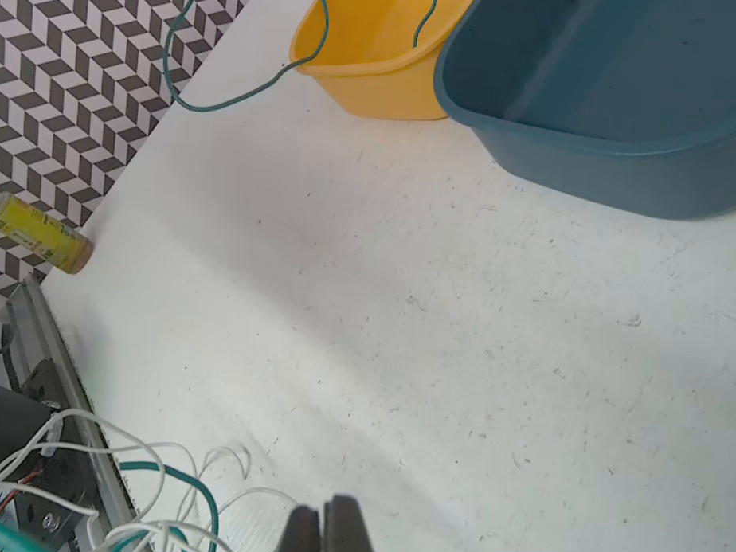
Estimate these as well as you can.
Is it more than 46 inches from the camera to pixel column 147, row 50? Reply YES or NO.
NO
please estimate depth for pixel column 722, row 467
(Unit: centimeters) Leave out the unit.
21.4
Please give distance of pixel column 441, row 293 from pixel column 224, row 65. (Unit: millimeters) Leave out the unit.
513
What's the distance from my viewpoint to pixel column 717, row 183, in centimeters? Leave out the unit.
23.4
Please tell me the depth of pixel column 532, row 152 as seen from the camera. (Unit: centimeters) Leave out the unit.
27.1
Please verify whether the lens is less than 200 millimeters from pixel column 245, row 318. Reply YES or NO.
NO
